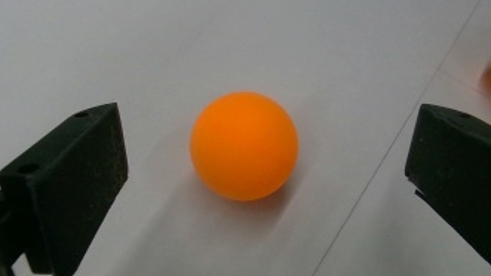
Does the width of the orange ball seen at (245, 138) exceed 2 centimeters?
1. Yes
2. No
1

